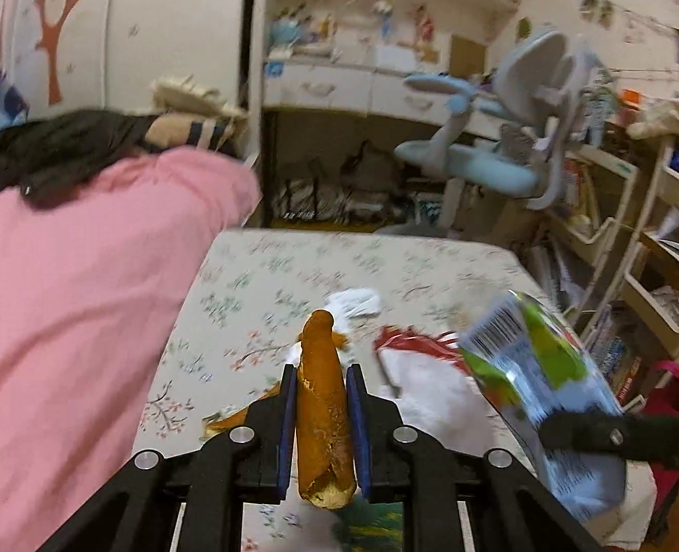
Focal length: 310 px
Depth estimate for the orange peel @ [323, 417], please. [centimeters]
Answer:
9.1 centimeters
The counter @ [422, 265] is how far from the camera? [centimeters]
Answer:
44.3 centimeters
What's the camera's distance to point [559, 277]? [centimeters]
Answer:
86.7 centimeters
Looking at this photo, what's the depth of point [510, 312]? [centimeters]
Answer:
12.4 centimeters
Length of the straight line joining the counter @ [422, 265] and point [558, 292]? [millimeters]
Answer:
749 millimeters
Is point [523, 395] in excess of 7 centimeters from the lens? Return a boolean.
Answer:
True
